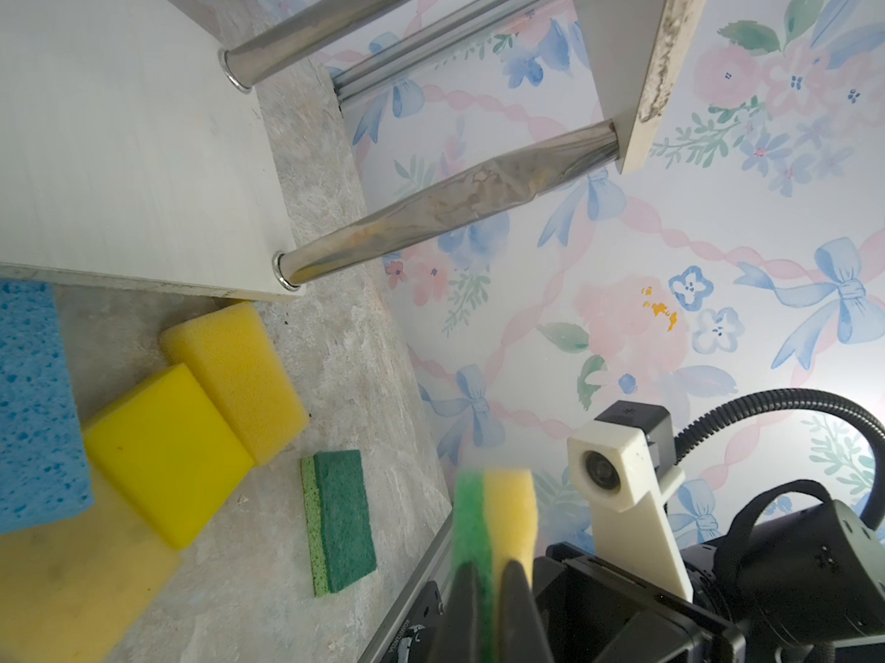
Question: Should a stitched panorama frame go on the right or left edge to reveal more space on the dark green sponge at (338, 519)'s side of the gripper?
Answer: left

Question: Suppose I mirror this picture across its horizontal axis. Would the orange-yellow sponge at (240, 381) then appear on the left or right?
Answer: left

